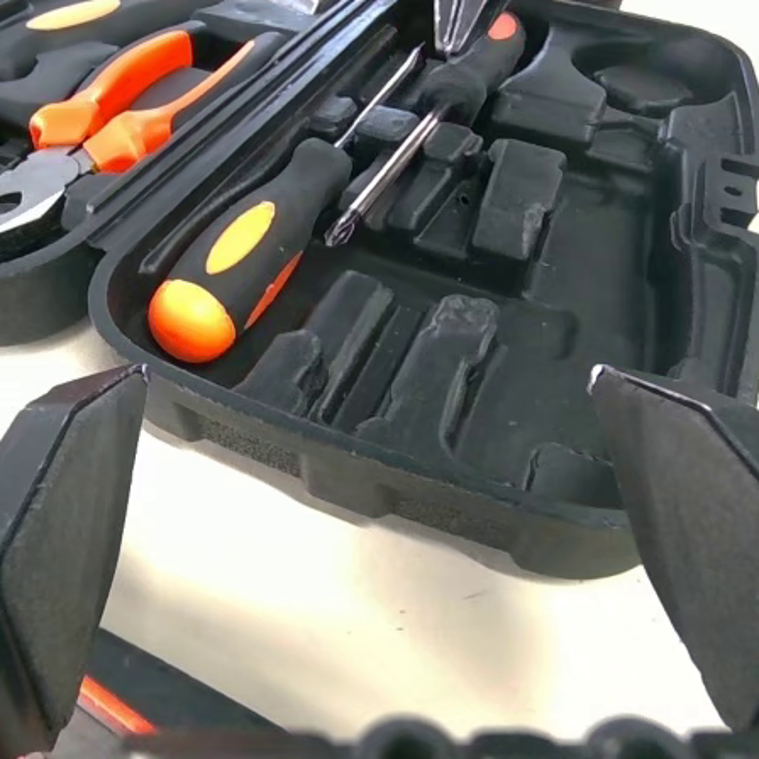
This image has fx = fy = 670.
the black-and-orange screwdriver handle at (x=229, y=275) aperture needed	2 cm.
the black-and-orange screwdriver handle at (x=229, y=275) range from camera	16 cm.
